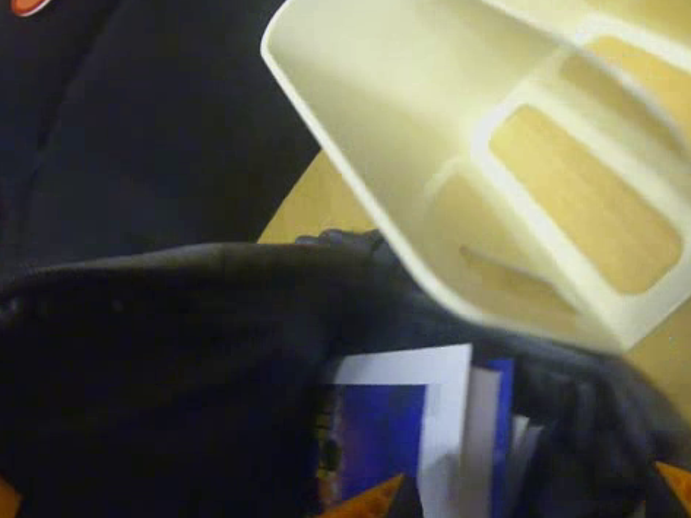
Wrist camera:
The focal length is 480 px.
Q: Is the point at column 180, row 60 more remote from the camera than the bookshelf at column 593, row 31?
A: yes
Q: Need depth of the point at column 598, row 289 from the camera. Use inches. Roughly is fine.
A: 8 in
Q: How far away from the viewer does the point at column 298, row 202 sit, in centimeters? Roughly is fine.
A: 56 cm
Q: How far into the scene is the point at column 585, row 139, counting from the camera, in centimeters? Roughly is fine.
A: 25 cm
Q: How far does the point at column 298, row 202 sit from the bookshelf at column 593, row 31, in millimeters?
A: 388 mm
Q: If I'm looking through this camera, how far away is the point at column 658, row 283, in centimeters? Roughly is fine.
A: 18 cm
